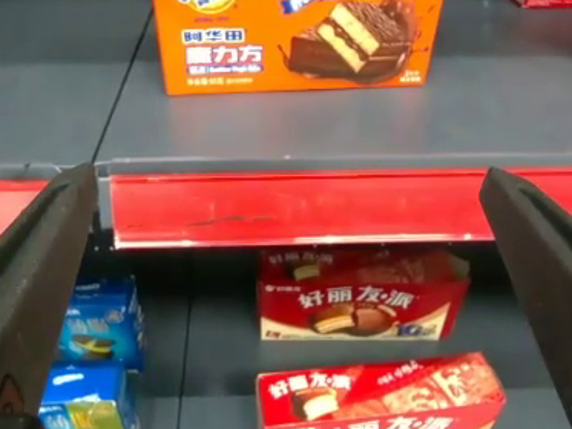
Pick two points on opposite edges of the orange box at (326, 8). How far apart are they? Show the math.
True size ≈ 18.7 cm
Opposite edges: (155, 8), (440, 8)
Apparent size = 440 − 155 = 285 px
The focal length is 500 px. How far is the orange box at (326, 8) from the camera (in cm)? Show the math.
Depth = focal length × true size / apparent size = 500 × 18.7 / 285 = 32.8 cm
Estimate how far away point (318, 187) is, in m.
0.290
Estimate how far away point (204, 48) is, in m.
0.326
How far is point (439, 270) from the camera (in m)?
0.657
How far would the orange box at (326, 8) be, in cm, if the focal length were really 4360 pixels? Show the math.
Depth = focal length × true size / apparent size = 4360 × 18.7 / 285 = 286.1 cm
